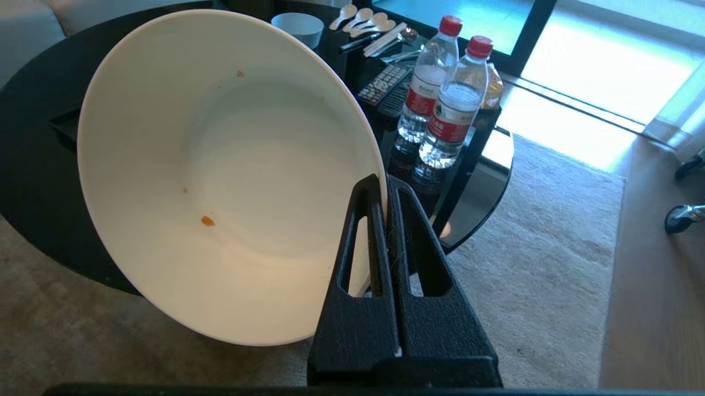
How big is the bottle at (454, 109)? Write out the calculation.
Actual size ≈ 22.8 cm
Opposite edges: (425, 178), (486, 37)
Size in the image = sqrt((486 - 425)^2 + (178 - 37)^2) = 154 px
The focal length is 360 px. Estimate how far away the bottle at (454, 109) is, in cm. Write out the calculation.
Depth = focal length * actual size / size in the image = 360 * 22.8 / 154 = 53.3 cm
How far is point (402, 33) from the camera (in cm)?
94.4
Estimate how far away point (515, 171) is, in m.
1.315
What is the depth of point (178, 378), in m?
0.738
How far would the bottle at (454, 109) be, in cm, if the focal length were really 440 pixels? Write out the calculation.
Depth = focal length * actual size / size in the image = 440 * 22.8 / 154 = 65.1 cm
